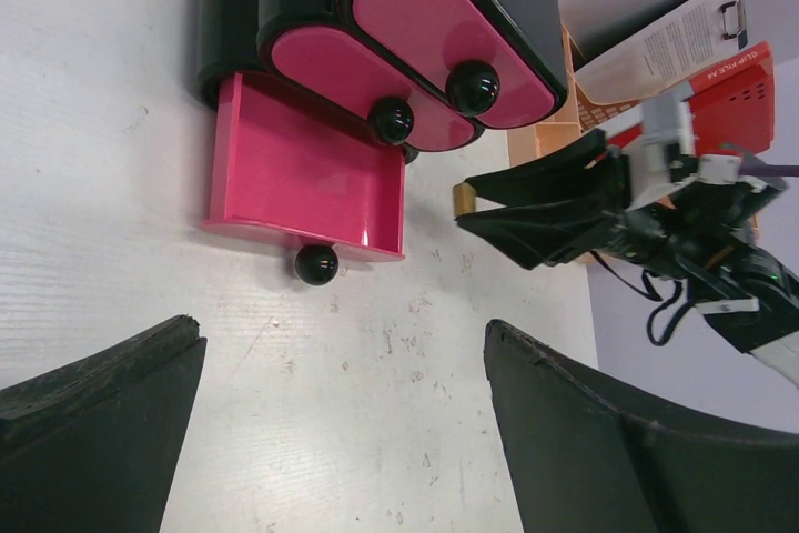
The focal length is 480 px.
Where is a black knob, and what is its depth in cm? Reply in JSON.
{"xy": [472, 89], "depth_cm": 26.4}
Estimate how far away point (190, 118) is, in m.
0.305
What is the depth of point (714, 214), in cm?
36.8
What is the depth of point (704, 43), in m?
0.759
